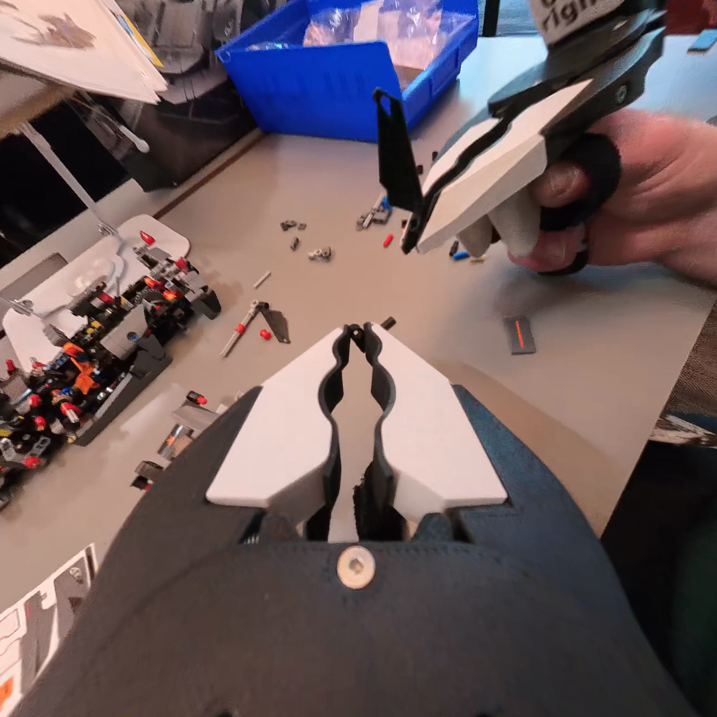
Between the surface at (294, 464) and the surface at (80, 156), the greater distance from the camera belongs to the surface at (80, 156).
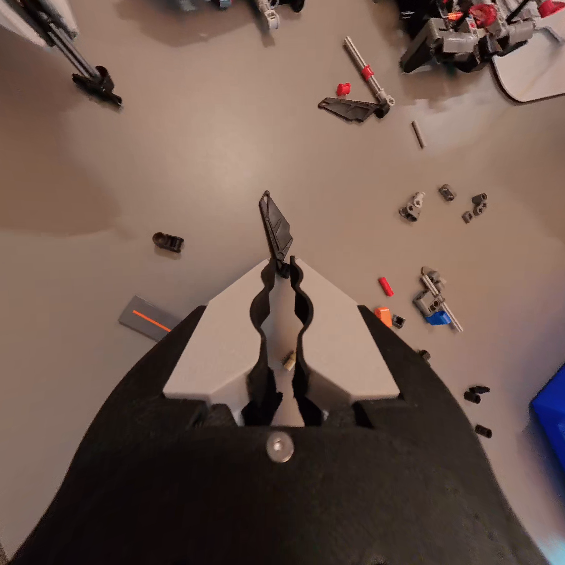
Between the surface at (190, 399) and the surface at (344, 230), the greater distance from the camera belongs to the surface at (344, 230).
